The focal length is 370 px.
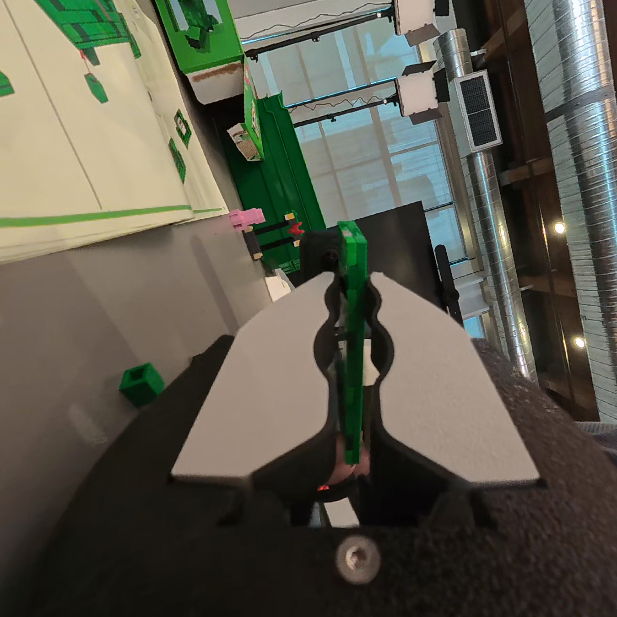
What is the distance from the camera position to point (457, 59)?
3.289 m

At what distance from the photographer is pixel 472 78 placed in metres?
3.258

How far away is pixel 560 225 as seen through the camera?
3238mm

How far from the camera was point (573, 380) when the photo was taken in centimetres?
359.1

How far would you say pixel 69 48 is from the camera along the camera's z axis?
0.136 meters

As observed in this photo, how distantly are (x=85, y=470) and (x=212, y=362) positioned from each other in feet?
0.125

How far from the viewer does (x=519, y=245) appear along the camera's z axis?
3.939 metres

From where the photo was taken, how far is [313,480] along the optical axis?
74mm

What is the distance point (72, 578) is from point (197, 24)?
1.692 feet

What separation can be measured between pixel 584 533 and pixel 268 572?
4.7cm

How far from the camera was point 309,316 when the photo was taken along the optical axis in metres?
0.103

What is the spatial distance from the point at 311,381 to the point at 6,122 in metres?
0.102

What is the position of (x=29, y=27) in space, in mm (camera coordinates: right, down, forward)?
(-82, -85, 121)

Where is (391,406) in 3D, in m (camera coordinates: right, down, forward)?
(0.018, 0.020, 0.075)

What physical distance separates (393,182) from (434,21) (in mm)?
2533

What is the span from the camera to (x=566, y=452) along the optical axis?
6.3 cm

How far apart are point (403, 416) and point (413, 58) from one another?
503.9 centimetres

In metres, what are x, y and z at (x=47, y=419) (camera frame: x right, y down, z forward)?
(-0.055, 0.024, 0.088)
